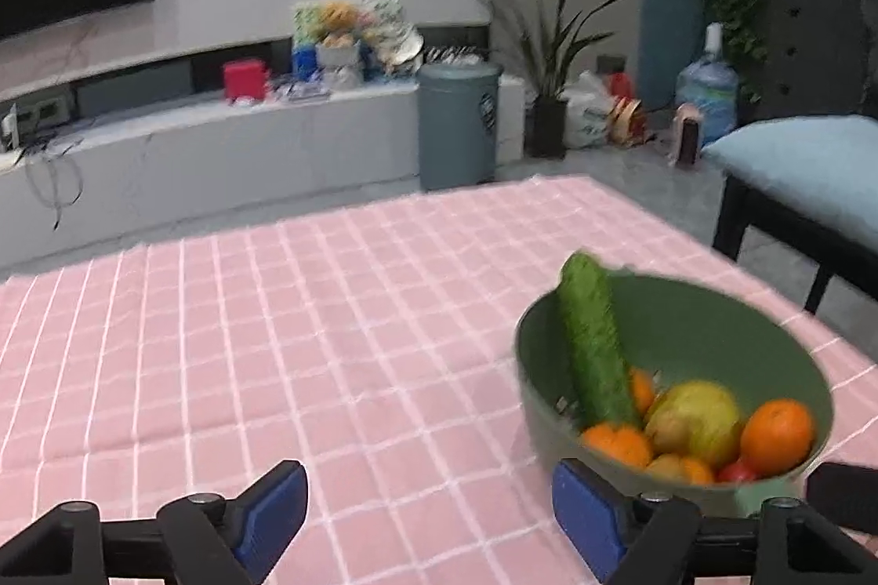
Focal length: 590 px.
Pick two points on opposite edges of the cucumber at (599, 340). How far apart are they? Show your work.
Real size ≈ 3.1 cm
Endpoints: (569, 347), (619, 336)
Size in the image = √((619 - 569)² + (347 - 336)²) = 51 px
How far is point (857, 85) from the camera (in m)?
2.487
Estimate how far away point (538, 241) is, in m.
0.610
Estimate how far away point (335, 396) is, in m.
0.407
